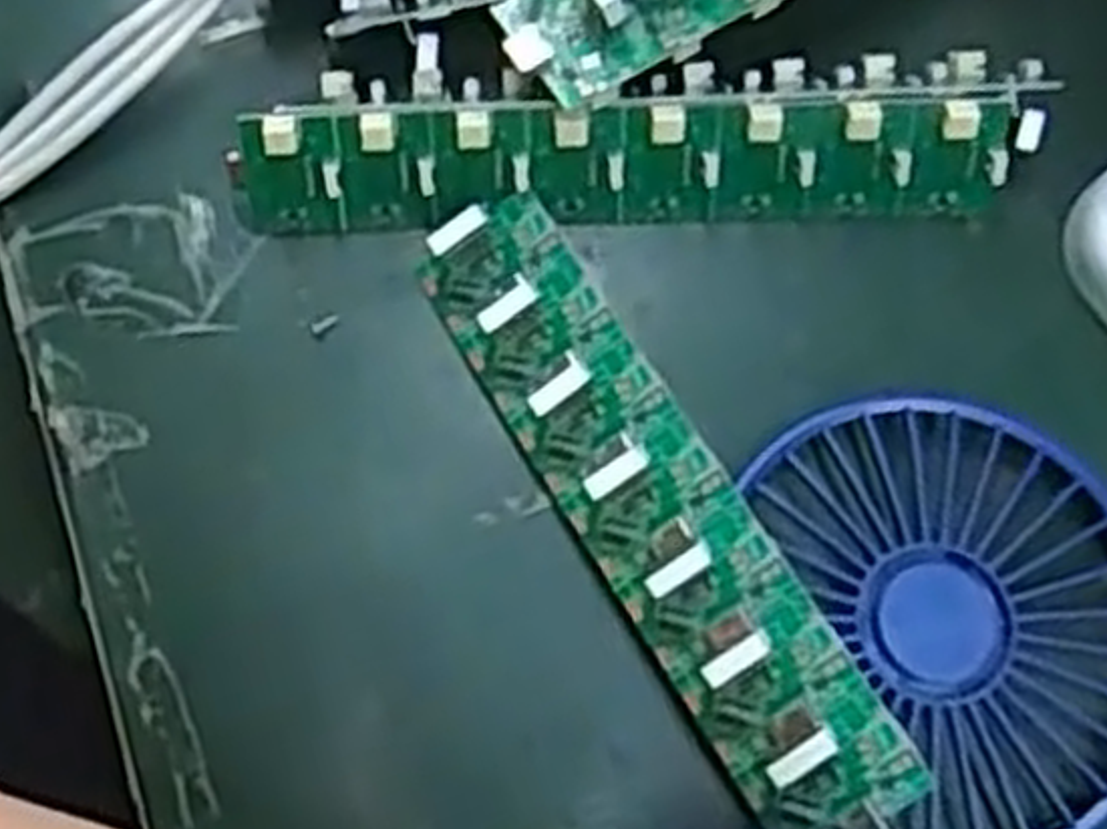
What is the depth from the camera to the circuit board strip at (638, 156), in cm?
32.9
